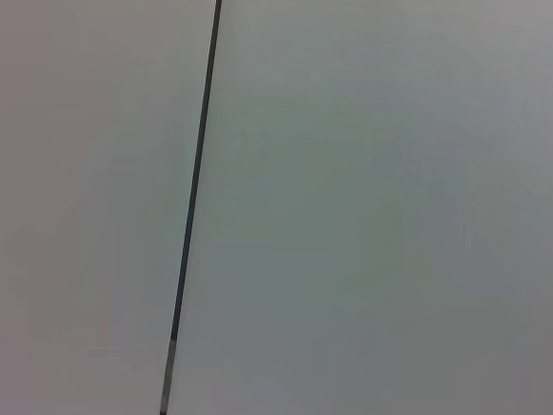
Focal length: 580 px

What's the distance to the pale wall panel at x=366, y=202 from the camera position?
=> Approximately 40.2 cm
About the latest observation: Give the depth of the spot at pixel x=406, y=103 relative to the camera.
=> Approximately 41.9 cm
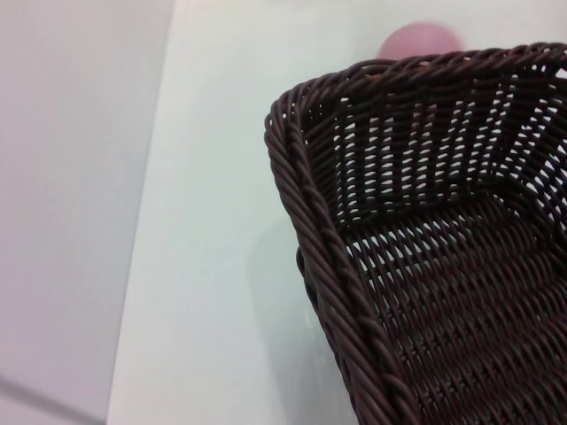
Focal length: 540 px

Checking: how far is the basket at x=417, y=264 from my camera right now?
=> Approximately 38.2 cm
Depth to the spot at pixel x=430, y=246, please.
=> Approximately 39.0 cm
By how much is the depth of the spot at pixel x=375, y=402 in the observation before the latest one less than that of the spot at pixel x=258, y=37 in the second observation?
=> 17.5 cm
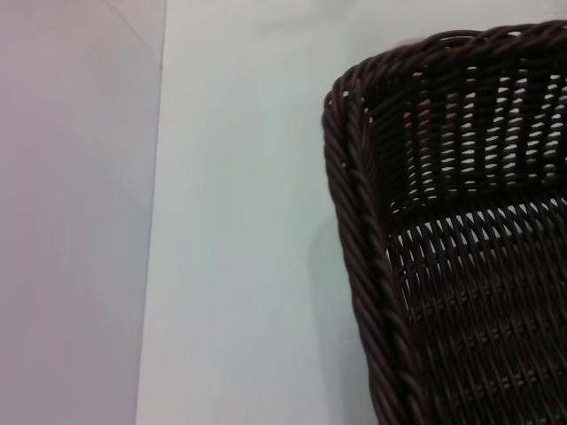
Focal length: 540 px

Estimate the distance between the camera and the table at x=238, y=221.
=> Approximately 44.5 cm
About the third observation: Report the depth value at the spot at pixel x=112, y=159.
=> Approximately 43.0 cm
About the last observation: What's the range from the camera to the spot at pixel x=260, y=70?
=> Approximately 52.7 cm
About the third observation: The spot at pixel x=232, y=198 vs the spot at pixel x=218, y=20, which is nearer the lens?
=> The spot at pixel x=232, y=198
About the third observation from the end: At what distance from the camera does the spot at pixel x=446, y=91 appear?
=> Approximately 42.3 cm
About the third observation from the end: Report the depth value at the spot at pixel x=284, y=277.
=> Approximately 38.1 cm
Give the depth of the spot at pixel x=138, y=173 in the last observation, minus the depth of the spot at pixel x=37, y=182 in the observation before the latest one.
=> 13.3 cm
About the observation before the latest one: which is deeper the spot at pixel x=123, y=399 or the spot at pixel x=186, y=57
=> The spot at pixel x=186, y=57
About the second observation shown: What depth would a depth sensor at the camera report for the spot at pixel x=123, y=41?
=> Approximately 46.4 cm
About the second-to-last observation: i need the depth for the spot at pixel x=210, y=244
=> Approximately 43.8 cm
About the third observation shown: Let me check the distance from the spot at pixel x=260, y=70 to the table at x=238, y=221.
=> Approximately 16.9 cm
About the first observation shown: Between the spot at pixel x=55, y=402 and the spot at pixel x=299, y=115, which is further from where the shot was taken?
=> The spot at pixel x=299, y=115
